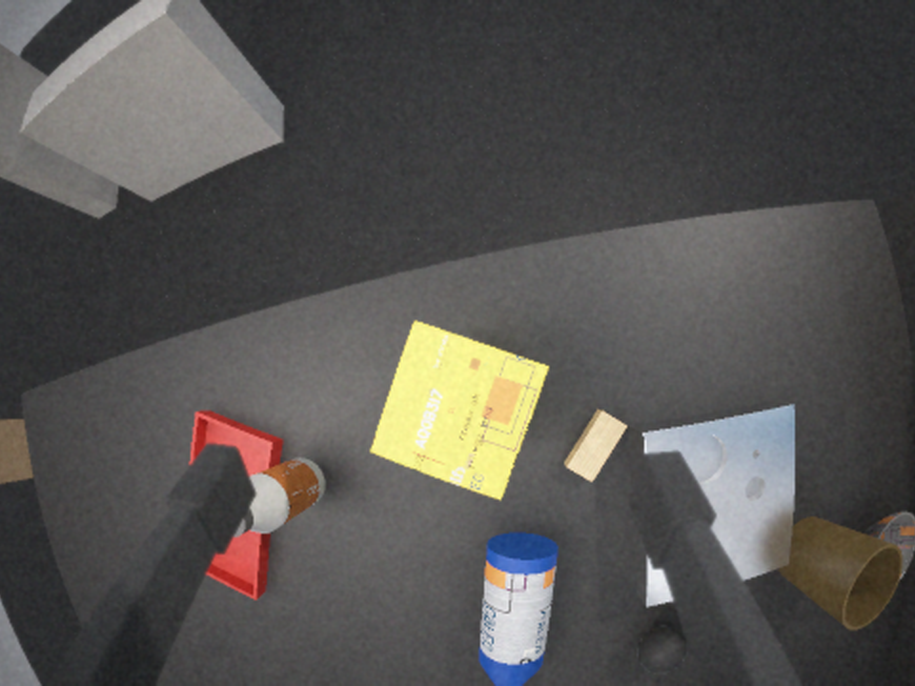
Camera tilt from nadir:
7°
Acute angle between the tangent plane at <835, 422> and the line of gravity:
90°
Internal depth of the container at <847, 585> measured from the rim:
131 millimeters
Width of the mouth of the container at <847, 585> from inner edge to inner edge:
89 millimeters
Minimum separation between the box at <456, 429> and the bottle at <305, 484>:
132 millimeters
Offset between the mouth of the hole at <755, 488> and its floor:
11 millimeters
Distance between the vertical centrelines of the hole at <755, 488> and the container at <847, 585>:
167 millimeters
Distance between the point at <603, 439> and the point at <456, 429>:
209 millimeters
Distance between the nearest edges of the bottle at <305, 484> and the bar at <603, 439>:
245 millimeters
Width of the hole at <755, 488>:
25 millimeters
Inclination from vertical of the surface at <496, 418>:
90°
